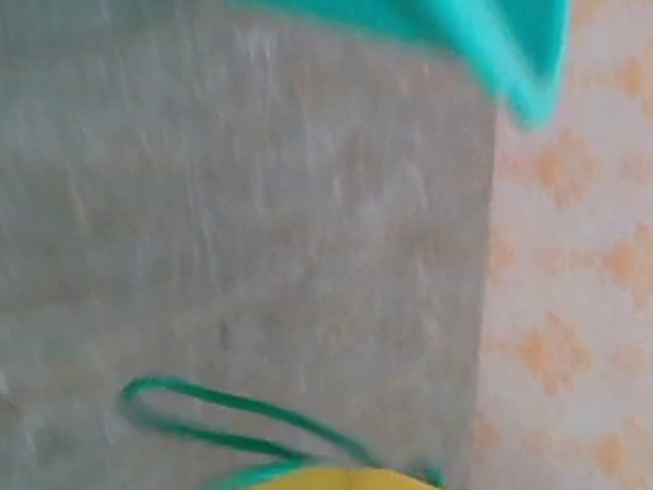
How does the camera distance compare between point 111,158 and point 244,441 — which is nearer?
point 111,158

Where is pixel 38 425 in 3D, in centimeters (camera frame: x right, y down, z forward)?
(-7.2, 4.5, 23.5)

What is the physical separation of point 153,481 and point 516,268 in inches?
19.08

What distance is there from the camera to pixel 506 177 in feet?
2.392

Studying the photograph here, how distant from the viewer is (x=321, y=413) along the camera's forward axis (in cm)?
39.9

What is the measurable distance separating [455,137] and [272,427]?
0.254m

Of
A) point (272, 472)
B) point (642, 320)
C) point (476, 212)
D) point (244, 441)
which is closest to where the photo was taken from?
point (244, 441)

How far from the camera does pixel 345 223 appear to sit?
405 mm

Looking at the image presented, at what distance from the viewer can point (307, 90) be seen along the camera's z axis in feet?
1.176

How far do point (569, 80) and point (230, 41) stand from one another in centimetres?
47.3

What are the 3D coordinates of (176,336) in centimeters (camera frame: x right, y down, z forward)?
(-4.6, 2.8, 29.0)

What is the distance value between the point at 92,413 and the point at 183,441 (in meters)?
0.050

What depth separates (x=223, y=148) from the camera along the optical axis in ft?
1.001

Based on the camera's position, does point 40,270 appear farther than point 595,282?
No

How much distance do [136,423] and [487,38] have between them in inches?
6.01

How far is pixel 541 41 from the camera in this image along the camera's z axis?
0.269 meters

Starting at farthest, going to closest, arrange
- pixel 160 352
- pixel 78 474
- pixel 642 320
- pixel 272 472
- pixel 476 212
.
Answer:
pixel 642 320, pixel 476 212, pixel 272 472, pixel 160 352, pixel 78 474

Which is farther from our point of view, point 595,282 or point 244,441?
point 595,282

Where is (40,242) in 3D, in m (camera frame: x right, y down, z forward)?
(-0.071, -0.001, 0.229)

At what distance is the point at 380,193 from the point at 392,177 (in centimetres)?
1.6

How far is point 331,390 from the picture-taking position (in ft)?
1.329

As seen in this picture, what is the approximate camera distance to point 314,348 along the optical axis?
15.18 inches

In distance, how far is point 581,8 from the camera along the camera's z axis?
2.343 feet
